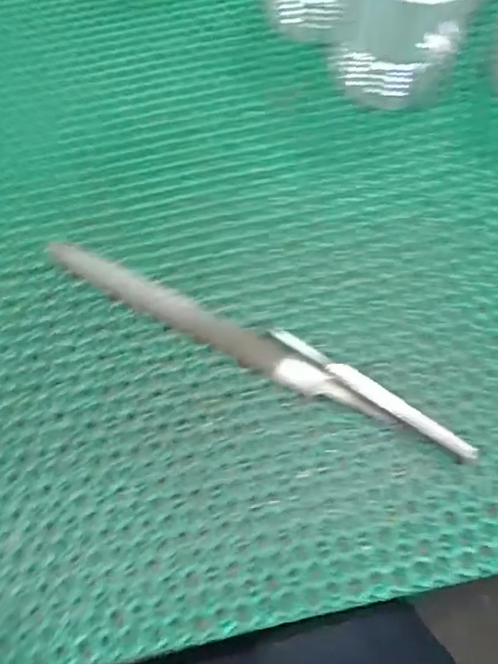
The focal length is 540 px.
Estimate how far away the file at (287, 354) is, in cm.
32.9
